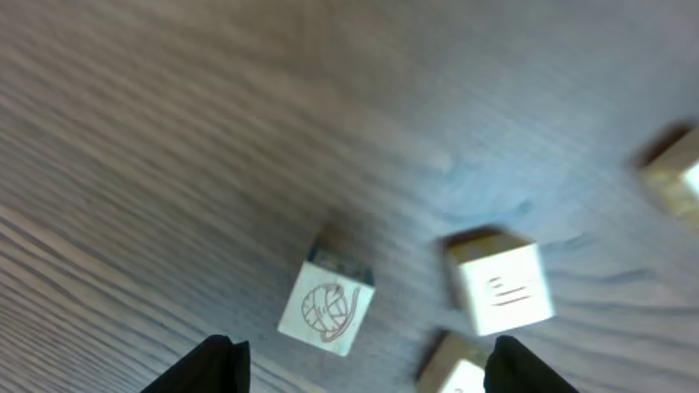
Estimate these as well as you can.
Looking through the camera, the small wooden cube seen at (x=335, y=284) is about 18 centimeters away.
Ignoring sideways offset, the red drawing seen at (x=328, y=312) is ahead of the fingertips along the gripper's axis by 7 centimeters.
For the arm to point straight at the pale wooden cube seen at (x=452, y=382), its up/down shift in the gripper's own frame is 7 centimeters down.
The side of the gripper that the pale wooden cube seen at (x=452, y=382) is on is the right.
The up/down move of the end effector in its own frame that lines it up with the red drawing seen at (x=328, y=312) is 5 centimeters down.
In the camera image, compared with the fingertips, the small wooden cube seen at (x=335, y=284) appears higher.
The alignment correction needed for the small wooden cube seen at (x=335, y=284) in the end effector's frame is 1 centimeter left and 4 centimeters down.
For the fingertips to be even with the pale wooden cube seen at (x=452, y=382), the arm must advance 6 centimeters.
